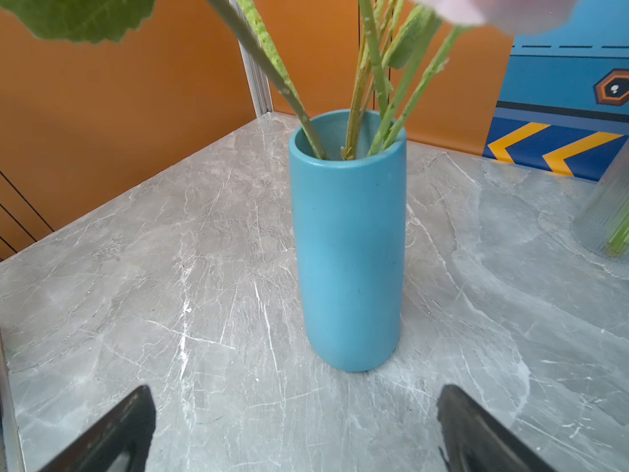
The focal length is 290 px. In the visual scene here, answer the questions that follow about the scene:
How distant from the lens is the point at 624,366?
275 millimetres

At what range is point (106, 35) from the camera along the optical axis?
76 millimetres

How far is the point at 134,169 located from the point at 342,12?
22.76 inches

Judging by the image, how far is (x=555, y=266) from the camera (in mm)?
357

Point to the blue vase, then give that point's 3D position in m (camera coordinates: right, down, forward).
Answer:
(348, 253), at (0.021, 0.010, 0.188)

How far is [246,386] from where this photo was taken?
11.59 inches

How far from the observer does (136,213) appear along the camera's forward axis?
54.8 centimetres

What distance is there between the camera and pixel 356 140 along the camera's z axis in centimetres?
20.2

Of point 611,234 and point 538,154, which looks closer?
point 611,234

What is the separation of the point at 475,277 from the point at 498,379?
0.377 feet

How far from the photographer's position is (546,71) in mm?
451

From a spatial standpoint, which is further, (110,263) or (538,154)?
(538,154)

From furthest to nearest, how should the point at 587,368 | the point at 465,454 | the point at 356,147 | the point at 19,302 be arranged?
1. the point at 19,302
2. the point at 587,368
3. the point at 356,147
4. the point at 465,454

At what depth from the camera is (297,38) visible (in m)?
0.70

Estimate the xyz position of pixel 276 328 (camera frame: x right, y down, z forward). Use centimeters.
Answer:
(-4.7, 10.2, 33.8)

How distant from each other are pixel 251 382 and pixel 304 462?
0.280ft

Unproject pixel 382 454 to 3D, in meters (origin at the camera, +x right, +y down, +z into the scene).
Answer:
(0.055, 0.170, 0.245)

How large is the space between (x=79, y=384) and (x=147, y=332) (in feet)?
0.27
